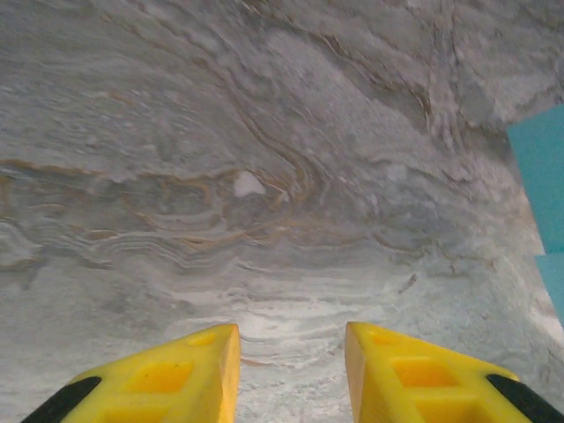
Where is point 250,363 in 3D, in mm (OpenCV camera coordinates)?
(-22, 93, 210)

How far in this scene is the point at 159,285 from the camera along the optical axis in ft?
0.653

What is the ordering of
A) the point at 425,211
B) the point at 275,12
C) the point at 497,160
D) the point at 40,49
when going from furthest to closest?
the point at 497,160
the point at 425,211
the point at 275,12
the point at 40,49

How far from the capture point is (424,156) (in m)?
0.310

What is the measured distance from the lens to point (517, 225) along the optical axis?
34.6cm

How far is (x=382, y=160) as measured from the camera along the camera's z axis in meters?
0.289

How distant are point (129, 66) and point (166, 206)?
0.093 m

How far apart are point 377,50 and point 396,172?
11.6 centimetres

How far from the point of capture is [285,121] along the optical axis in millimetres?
257

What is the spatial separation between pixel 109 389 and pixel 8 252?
0.516 ft

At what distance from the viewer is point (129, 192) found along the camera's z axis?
0.664 feet

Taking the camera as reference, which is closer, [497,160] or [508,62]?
[497,160]

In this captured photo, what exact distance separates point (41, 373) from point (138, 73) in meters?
0.177

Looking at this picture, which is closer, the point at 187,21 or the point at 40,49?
the point at 40,49

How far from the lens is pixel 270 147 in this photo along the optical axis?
24.7cm

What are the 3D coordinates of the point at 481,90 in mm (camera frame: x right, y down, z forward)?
(209, -130, 367)

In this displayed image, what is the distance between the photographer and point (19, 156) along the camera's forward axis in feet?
0.602
